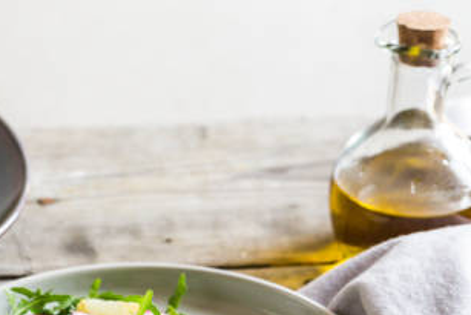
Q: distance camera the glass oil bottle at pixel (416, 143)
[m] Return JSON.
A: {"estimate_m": 0.961}
